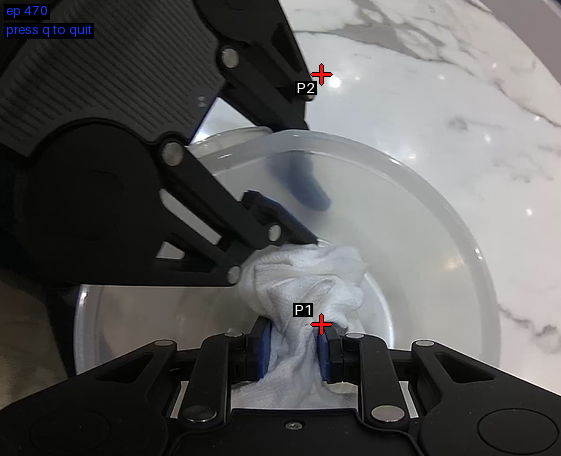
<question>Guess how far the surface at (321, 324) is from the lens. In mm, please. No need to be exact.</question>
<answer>125 millimeters</answer>
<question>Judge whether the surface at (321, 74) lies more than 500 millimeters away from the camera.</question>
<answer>no</answer>
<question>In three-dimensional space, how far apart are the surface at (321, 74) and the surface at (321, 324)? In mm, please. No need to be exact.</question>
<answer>215 millimeters</answer>
